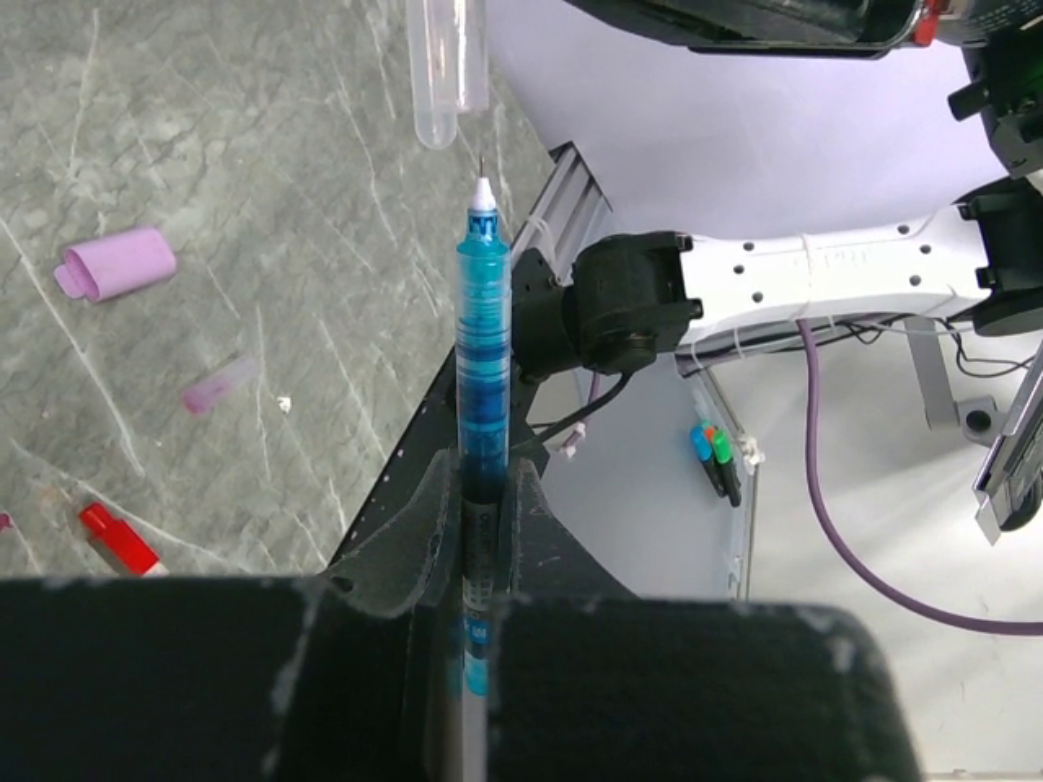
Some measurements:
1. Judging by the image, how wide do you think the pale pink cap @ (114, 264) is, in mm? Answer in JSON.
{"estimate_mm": 25}
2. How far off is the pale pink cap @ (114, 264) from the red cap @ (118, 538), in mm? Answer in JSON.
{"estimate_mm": 114}
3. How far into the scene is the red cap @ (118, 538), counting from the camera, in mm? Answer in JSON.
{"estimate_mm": 254}
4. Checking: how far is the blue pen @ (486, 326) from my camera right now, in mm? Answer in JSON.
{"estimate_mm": 109}
